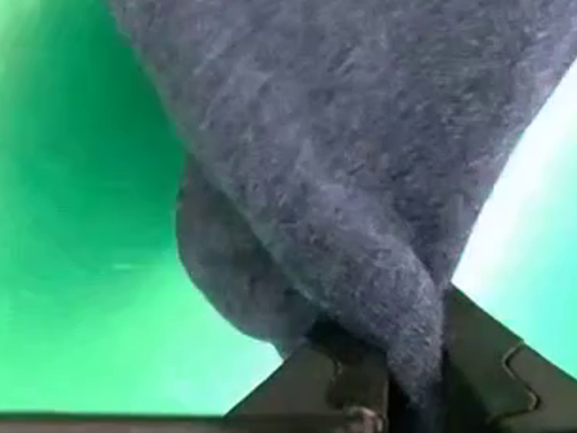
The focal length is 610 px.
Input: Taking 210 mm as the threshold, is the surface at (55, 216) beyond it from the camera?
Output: no
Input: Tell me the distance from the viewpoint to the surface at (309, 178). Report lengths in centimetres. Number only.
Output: 9.1
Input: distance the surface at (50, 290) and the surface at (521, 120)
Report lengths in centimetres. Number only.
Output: 11.3
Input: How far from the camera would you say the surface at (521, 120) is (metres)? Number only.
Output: 0.101
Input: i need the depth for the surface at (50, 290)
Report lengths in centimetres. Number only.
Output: 15.0
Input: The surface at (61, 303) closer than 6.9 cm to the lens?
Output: no
